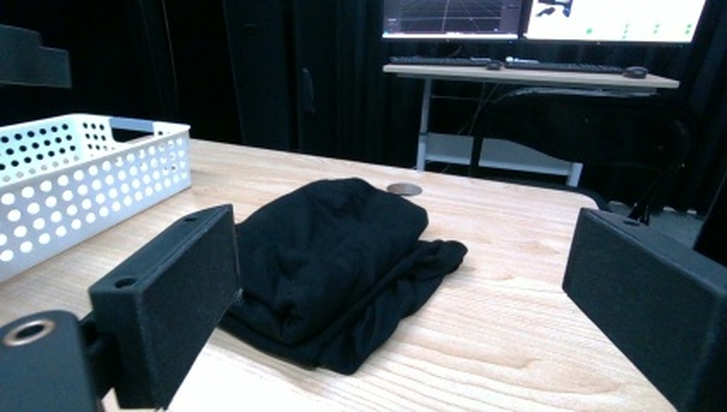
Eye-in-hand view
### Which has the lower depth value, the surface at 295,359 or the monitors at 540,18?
The surface at 295,359

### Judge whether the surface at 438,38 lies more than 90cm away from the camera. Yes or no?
Yes

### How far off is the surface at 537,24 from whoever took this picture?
About 161cm

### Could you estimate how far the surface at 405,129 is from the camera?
About 214cm

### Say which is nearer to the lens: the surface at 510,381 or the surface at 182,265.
The surface at 182,265

